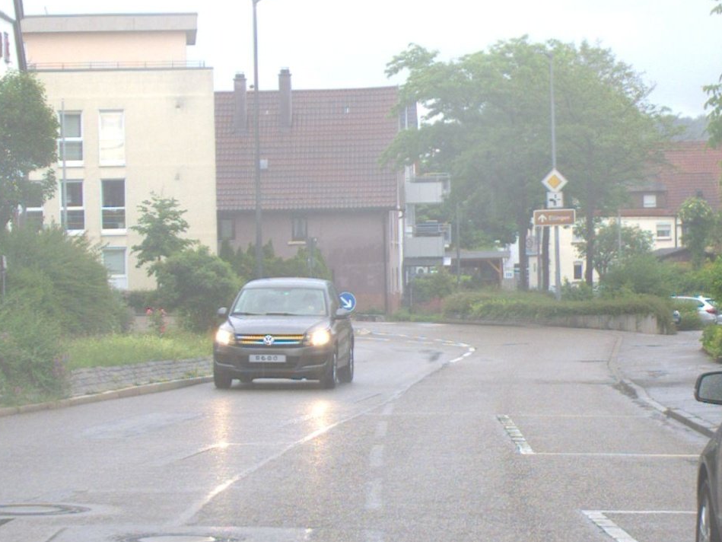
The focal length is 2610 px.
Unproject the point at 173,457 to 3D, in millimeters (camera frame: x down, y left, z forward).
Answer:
(1574, 1602, 22183)

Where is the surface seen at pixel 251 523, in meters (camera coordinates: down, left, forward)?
(1.55, 0.68, 16.06)

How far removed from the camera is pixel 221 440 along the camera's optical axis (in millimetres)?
24616

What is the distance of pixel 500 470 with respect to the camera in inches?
822

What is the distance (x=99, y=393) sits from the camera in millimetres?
31951

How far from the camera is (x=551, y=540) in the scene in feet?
50.2

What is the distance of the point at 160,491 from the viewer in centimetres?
1859

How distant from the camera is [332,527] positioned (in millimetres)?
16120

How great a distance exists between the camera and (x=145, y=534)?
1535 centimetres

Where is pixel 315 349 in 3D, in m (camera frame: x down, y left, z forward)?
(1.14, 0.67, 37.95)

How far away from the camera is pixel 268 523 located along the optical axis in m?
16.2

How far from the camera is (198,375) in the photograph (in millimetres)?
37990
